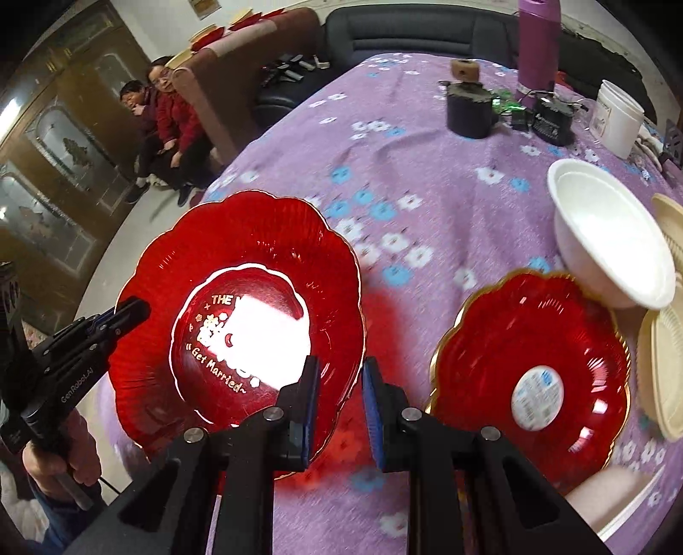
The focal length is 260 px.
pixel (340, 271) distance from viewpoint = 15.8cm.
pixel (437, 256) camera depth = 19.1cm.
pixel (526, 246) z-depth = 17.2cm.
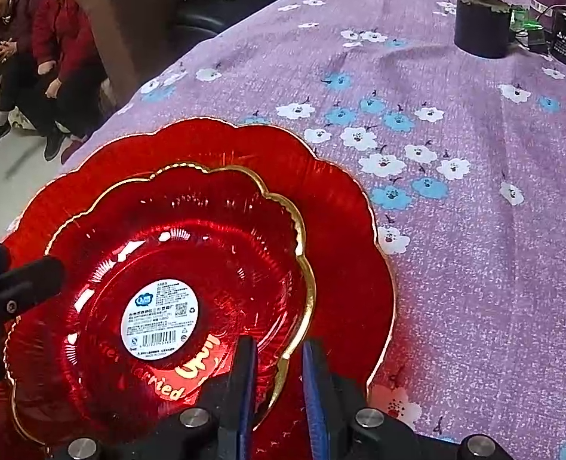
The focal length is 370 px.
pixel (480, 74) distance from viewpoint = 26.9cm.
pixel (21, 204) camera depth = 154.5cm.
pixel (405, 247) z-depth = 18.2cm.
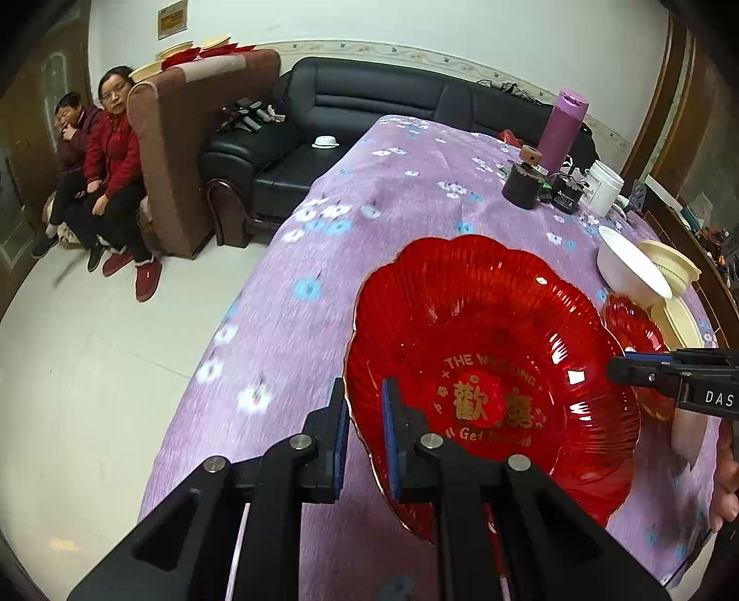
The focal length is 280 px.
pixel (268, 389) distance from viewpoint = 15.7cm.
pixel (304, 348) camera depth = 17.8cm.
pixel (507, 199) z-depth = 37.5cm.
